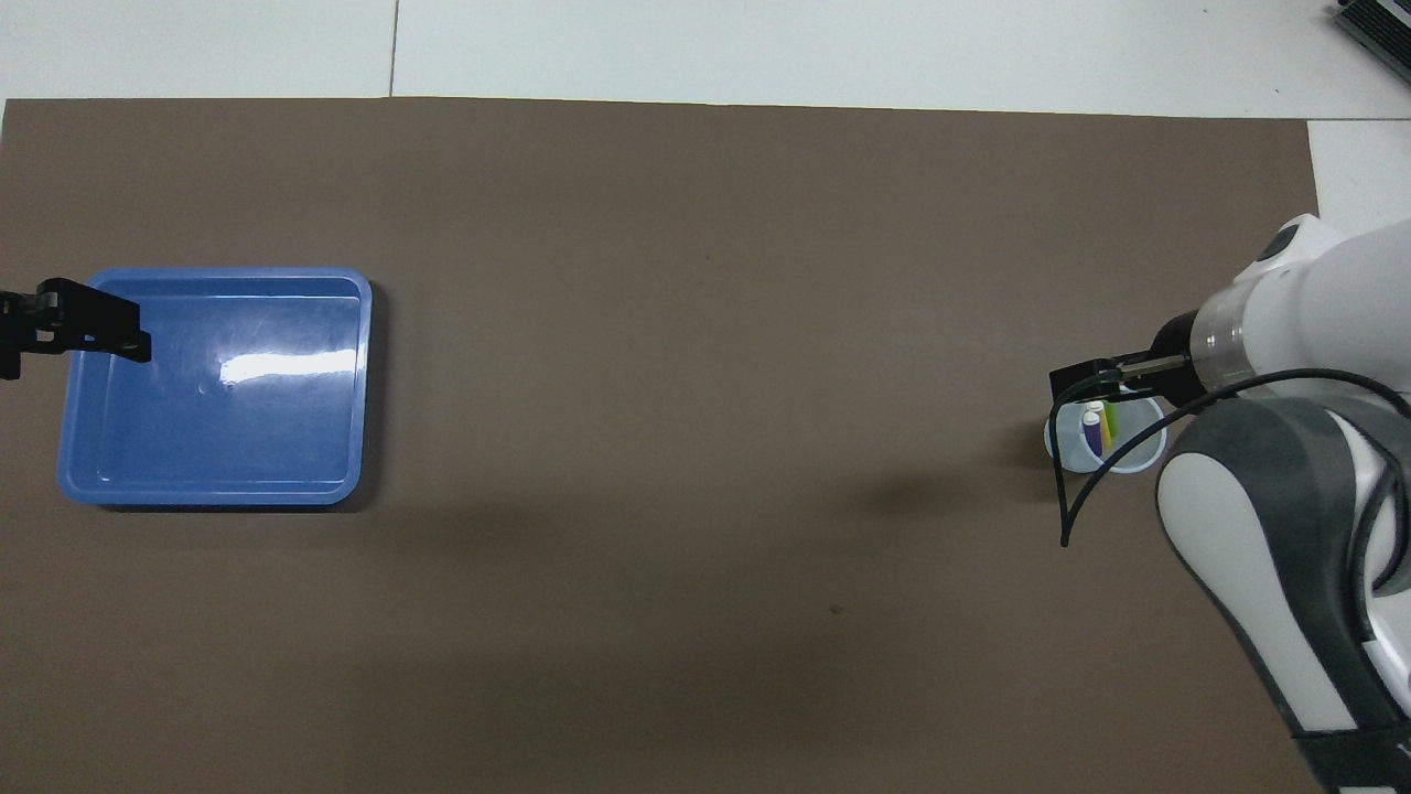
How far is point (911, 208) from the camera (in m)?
0.922
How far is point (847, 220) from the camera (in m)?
0.921
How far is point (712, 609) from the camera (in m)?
0.848
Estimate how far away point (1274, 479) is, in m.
0.339
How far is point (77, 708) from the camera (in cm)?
82.0
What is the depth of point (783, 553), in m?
0.859
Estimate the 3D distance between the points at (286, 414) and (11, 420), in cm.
31.8
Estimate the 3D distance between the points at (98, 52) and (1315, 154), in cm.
151.9
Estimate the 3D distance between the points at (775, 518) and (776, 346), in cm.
20.1
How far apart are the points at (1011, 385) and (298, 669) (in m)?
0.866
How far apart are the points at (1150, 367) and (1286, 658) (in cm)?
24.6
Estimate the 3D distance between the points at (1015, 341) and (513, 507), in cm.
61.8
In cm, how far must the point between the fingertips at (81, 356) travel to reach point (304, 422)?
32.7
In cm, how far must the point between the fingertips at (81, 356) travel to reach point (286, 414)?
32.9
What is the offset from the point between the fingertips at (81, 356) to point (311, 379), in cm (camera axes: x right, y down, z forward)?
-1.1, 0.9, 33.6
